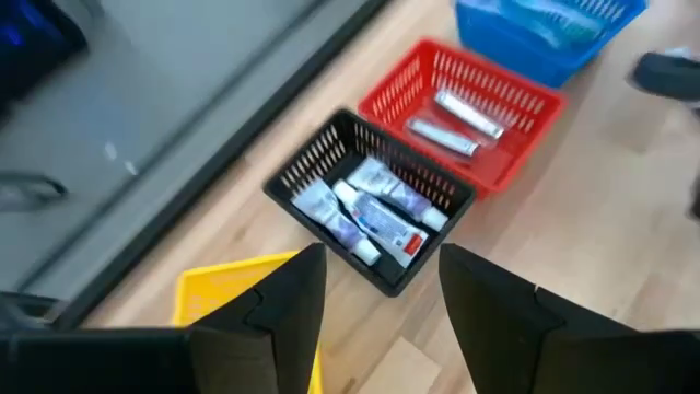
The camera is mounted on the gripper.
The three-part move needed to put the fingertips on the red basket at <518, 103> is 14.5 cm to the right, 2.8 cm up and 24.7 cm forward.
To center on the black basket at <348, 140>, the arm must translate left.
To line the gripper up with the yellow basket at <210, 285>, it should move 13.2 cm to the left and 11.4 cm down.
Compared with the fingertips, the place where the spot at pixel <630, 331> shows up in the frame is lower.
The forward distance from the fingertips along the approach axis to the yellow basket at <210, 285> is 16.0 cm.
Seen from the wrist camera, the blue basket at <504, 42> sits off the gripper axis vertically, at 8.4 cm up.
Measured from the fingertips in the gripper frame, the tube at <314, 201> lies 4.8 cm to the left, 6.3 cm down and 22.5 cm forward.
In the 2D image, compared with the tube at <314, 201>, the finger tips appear lower.
